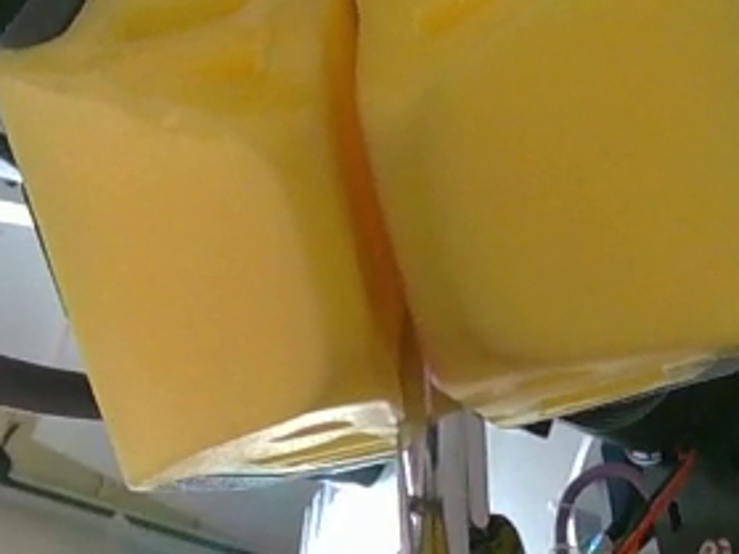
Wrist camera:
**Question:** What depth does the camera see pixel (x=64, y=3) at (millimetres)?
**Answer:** Roughly 84 millimetres.

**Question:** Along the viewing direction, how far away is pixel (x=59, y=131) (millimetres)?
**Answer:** Roughly 68 millimetres from the viewpoint.

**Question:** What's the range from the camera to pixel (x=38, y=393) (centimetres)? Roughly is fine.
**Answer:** 14 centimetres or so.

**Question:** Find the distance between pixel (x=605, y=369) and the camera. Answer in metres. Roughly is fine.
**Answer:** It's 0.06 metres away.

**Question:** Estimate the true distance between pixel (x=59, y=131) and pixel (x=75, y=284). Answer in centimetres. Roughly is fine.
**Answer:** It's about 1 centimetre.

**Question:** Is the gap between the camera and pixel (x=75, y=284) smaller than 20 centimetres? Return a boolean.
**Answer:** True

